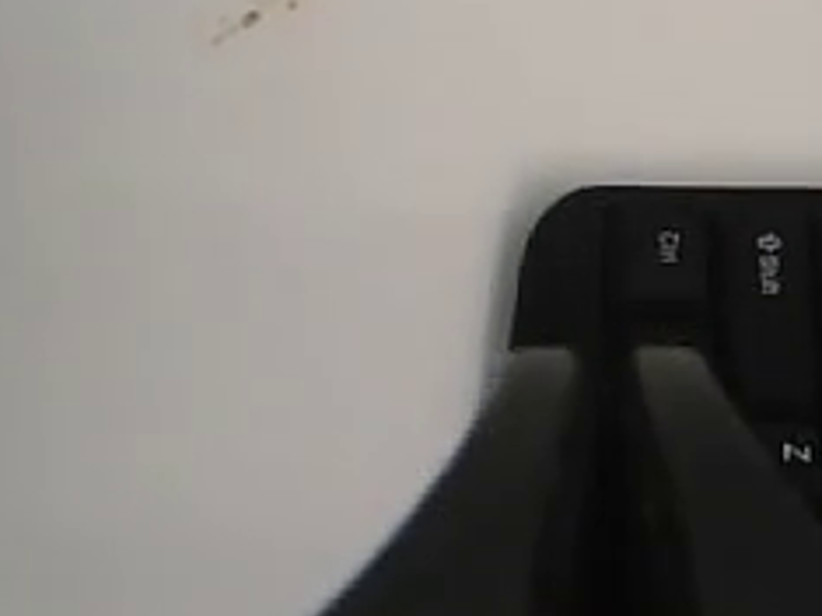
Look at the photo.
Operator: depth of the key at (767, 250)
(in millimetres) Number only.
Robot: 319
Operator: Does the key at (767, 250) measure less than 29 millimetres from side to side?
Robot: yep
